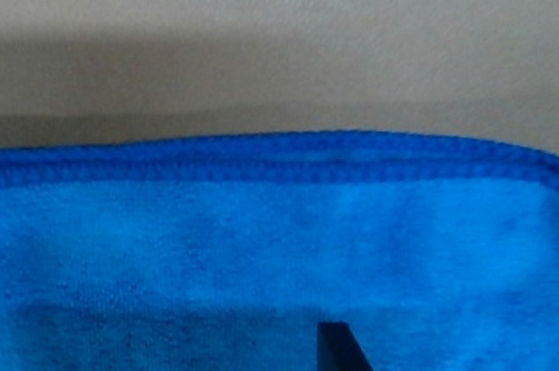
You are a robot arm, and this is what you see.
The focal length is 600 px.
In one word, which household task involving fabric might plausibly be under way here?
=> Folding
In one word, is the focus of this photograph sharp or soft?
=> Soft
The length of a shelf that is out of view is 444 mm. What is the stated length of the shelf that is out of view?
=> The stated length of the shelf is 444 mm.
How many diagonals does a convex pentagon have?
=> Five diagonals
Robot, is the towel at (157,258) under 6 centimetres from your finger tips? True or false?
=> True.
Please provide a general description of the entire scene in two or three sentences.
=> A bright blue, plush cloth with a darker blue stitched edge fills the lower part of the view. Behind it lies a plain greyish-beige surface with soft shadows. A small dark, tapered shape, which may be the tip of a gripper, protrudes at the bottom edge.
